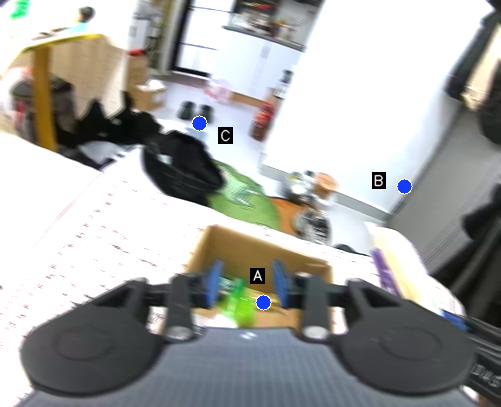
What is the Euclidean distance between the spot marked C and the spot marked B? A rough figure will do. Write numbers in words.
One hundred fifty centimetres.
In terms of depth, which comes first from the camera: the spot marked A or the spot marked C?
The spot marked A.
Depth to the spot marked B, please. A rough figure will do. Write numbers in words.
One hundred twenty-four centimetres.
